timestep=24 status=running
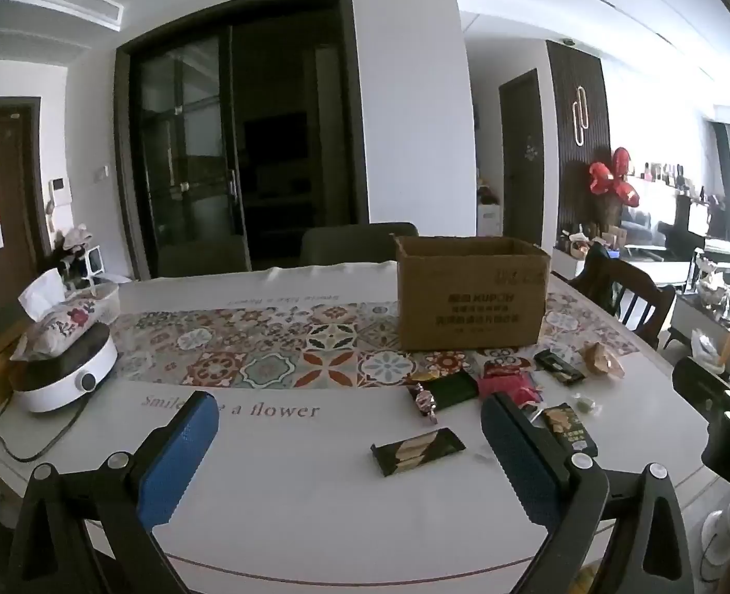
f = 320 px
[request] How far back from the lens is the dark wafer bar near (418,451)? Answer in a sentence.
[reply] Looking through the camera, the dark wafer bar near (418,451) is about 0.30 m away.
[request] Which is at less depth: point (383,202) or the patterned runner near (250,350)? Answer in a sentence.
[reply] Measured from the camera, the closer of point (383,202) and the patterned runner near (250,350) is the patterned runner near (250,350).
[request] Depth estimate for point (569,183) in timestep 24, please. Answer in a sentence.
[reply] Judging by eye, point (569,183) in timestep 24 is 2.28 m from the camera.
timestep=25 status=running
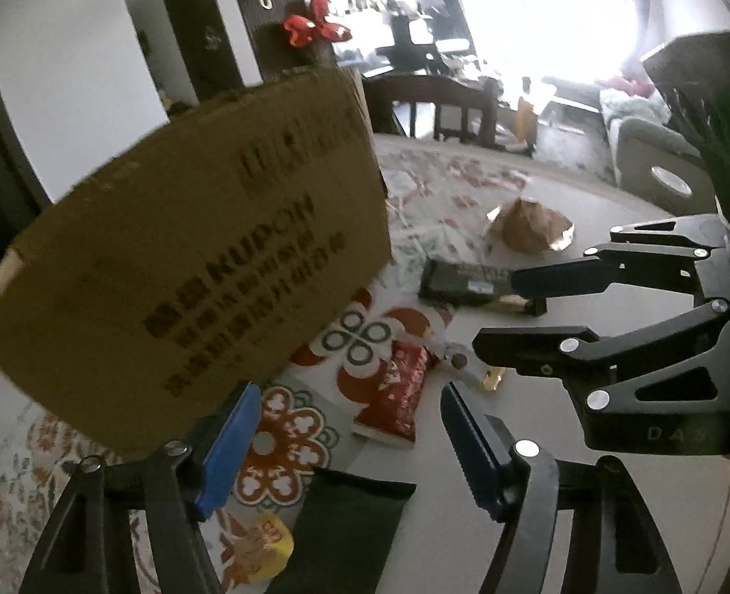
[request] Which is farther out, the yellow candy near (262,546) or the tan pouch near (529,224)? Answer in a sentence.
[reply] Between the yellow candy near (262,546) and the tan pouch near (529,224), the one lying at greater depth is the tan pouch.
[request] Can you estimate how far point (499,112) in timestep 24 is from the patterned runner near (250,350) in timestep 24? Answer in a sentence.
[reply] As the crow flies, the patterned runner near (250,350) in timestep 24 to point (499,112) in timestep 24 is 4.00 m.
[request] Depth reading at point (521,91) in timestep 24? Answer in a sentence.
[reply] Along the camera's viewing axis, point (521,91) in timestep 24 is 2.55 m out.
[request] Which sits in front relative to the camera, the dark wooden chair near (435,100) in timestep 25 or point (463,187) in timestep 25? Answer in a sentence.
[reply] Comparing the dark wooden chair near (435,100) in timestep 25 and point (463,187) in timestep 25, the smaller distance from the camera belongs to point (463,187) in timestep 25.
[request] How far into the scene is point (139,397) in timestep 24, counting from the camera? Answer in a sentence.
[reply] The camera sees point (139,397) in timestep 24 at a depth of 0.38 m.
